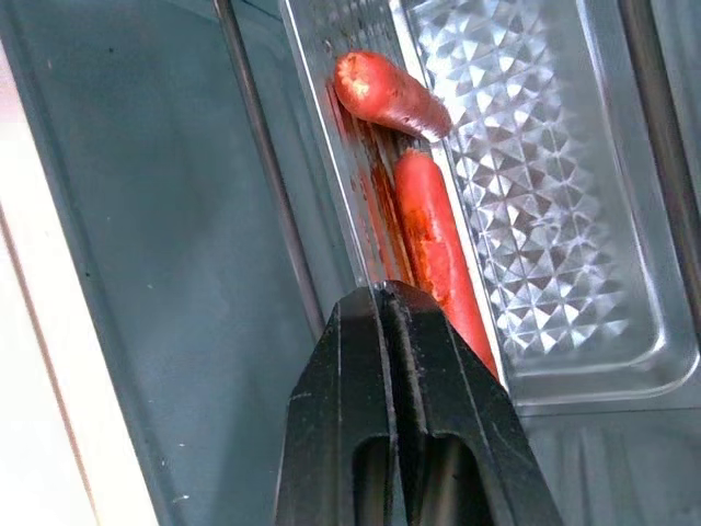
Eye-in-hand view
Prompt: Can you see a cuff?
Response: No.

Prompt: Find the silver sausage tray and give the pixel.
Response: <526, 186>

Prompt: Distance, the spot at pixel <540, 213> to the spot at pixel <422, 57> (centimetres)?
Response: About 12.5cm.

